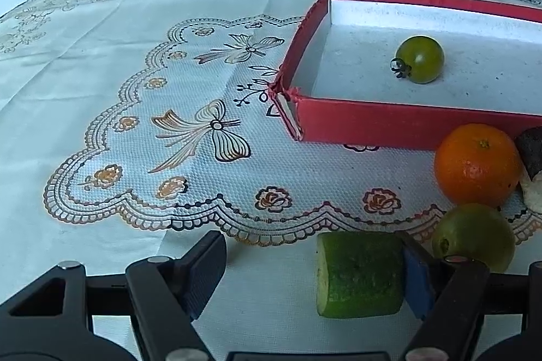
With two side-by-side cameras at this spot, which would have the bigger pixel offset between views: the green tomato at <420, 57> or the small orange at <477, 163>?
the small orange
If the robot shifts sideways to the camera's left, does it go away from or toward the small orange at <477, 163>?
away from
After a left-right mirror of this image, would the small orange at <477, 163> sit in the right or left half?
left
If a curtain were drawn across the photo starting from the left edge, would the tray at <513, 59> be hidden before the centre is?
no
